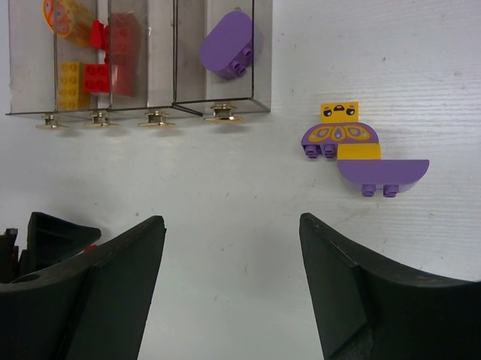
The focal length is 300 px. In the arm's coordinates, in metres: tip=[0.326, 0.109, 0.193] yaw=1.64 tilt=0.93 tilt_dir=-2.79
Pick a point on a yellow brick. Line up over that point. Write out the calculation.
Yellow brick: pixel (348, 151)
Spot straight below the gripper: (296, 201)
Error right in the image ~ 0.053 m
Error up in the image ~ 0.042 m
Image right, in the arm's axes = (cos(yaw), sin(yaw)) = (cos(1.64), sin(1.64)) = (-0.069, 0.998)
Image up, in the arm's axes = (-sin(yaw), cos(yaw)) = (-0.998, -0.069)
Move = error right * image right + error up * image up = 0.053 * (-0.069, 0.998) + 0.042 * (-0.998, -0.069) = (-0.046, 0.050) m
New position = tip + move = (0.326, 0.109) + (-0.046, 0.050) = (0.280, 0.159) m
Length of the move = sqrt((-0.046)**2 + 0.050**2) = 0.068 m
Already lined up (within 0.02 m)? 0.068 >= 0.02, so no
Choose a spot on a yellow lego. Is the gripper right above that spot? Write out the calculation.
Yellow lego: pixel (336, 112)
Spot straight below the gripper: (296, 201)
Error right in the image ~ 0.044 m
Error up in the image ~ 0.080 m
Image right, in the arm's axes = (cos(yaw), sin(yaw)) = (cos(1.64), sin(1.64)) = (-0.069, 0.998)
Image up, in the arm's axes = (-sin(yaw), cos(yaw)) = (-0.998, -0.069)
Move = error right * image right + error up * image up = 0.044 * (-0.069, 0.998) + 0.080 * (-0.998, -0.069) = (-0.083, 0.038) m
New position = tip + move = (0.326, 0.109) + (-0.083, 0.038) = (0.243, 0.147) m
Length of the move = sqrt((-0.083)**2 + 0.038**2) = 0.091 m
Lined up (within 0.02 m)? 0.091 >= 0.02, so no
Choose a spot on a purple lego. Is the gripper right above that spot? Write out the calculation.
Purple lego: pixel (226, 49)
Spot straight below the gripper: (296, 201)
Error right in the image ~ -0.057 m
Error up in the image ~ 0.150 m
Image right, in the arm's axes = (cos(yaw), sin(yaw)) = (cos(1.64), sin(1.64)) = (-0.069, 0.998)
Image up, in the arm's axes = (-sin(yaw), cos(yaw)) = (-0.998, -0.069)
Move = error right * image right + error up * image up = -0.057 * (-0.069, 0.998) + 0.150 * (-0.998, -0.069) = (-0.146, -0.067) m
New position = tip + move = (0.326, 0.109) + (-0.146, -0.067) = (0.180, 0.042) m
Length of the move = sqrt((-0.146)**2 + (-0.067)**2) = 0.161 m
Lined up (within 0.02 m)? 0.161 >= 0.02, so no
